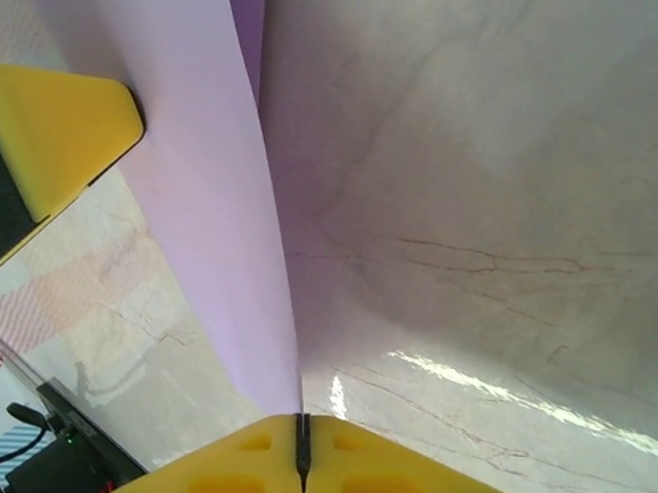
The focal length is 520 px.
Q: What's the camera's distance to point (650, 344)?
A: 0.075 m
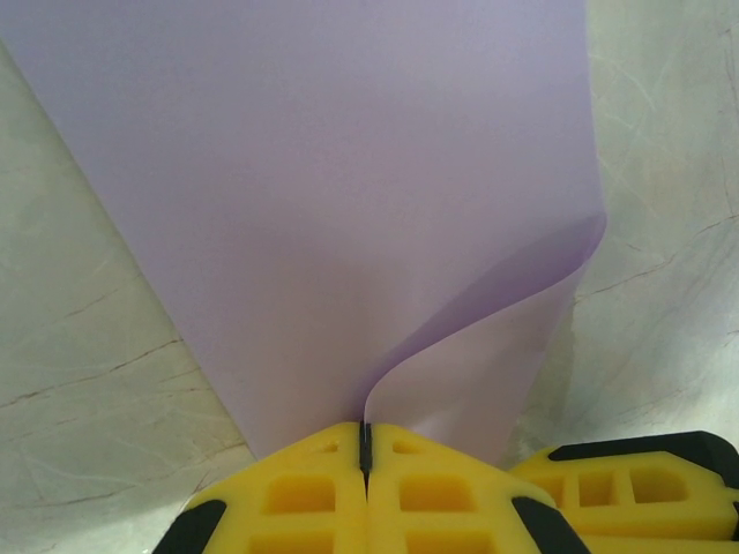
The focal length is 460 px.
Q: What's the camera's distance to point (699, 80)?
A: 0.112 m
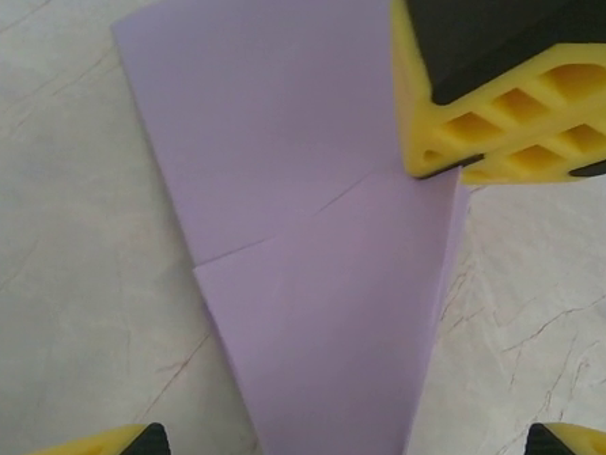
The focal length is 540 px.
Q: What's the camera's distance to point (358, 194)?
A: 0.176 m
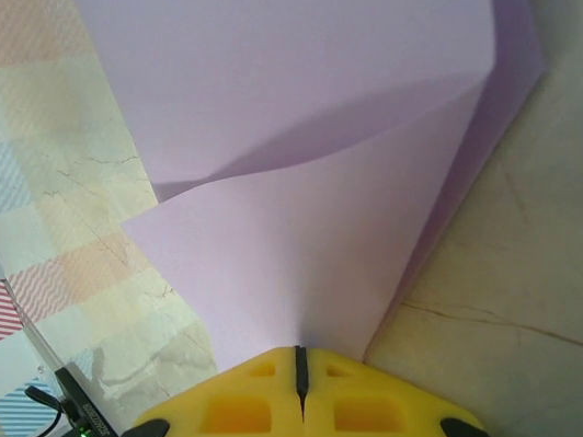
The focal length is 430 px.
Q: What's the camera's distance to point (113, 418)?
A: 0.343 m
